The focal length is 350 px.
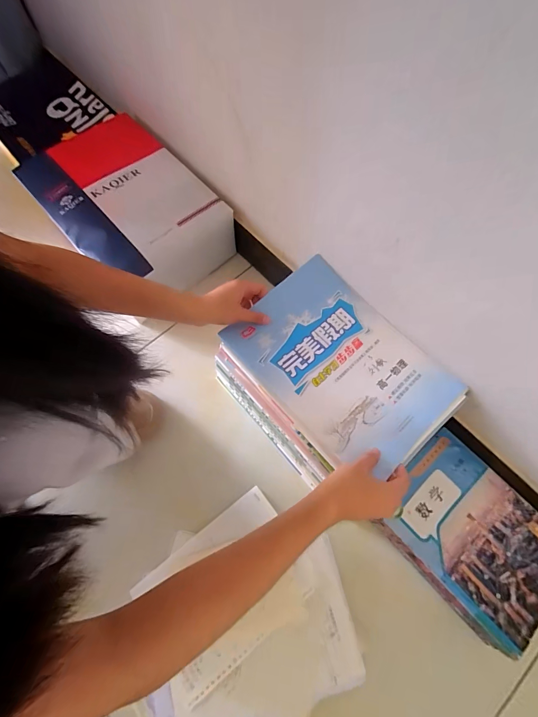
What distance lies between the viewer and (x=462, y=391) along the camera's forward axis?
19.19 inches

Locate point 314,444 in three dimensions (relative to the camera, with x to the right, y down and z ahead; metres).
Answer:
(0.059, 0.112, 0.459)

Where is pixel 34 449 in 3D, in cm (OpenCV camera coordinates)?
(-15.9, 6.1, 23.0)

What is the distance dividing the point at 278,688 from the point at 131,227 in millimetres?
733

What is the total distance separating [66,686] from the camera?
20.1 cm

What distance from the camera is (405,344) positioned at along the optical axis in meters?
0.518

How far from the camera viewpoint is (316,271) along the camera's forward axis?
0.547 metres

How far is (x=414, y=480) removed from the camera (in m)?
0.547

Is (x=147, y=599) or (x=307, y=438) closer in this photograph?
(x=147, y=599)

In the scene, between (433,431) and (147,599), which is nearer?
(147,599)

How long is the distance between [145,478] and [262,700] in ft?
1.196

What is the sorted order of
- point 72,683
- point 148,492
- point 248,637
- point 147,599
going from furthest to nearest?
point 148,492 > point 248,637 > point 147,599 > point 72,683

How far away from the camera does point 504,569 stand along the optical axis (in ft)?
1.679

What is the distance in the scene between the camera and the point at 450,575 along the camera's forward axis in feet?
1.645

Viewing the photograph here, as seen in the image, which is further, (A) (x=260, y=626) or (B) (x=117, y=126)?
(B) (x=117, y=126)

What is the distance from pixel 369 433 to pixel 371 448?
0.073 ft

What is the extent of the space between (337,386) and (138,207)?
18.31 inches

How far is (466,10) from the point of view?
10.05 inches

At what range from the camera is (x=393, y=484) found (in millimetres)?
403

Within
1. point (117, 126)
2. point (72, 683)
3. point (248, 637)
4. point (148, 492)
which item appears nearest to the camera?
point (72, 683)

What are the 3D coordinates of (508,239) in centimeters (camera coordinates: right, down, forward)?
(29.2, -14.7, 43.3)

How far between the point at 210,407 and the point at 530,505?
541mm

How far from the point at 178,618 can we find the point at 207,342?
0.478 metres
